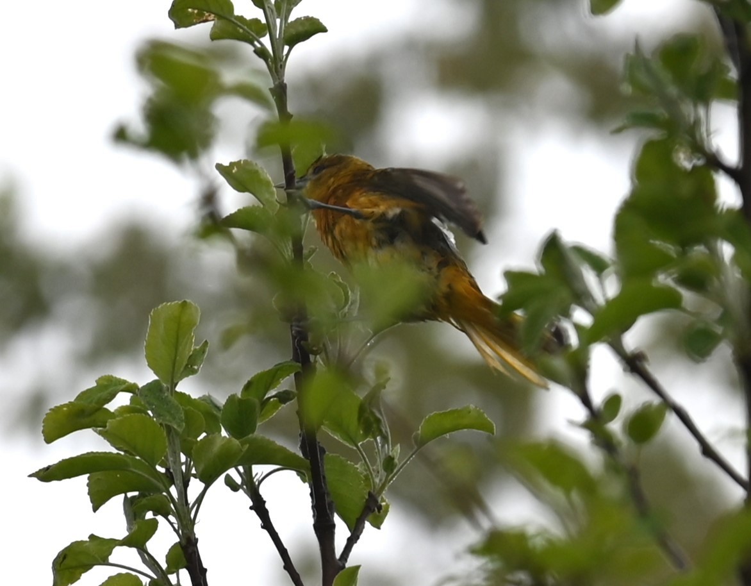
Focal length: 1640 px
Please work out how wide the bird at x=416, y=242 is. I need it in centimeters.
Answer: 5.7 centimeters
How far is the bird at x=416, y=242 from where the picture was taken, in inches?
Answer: 31.8 inches
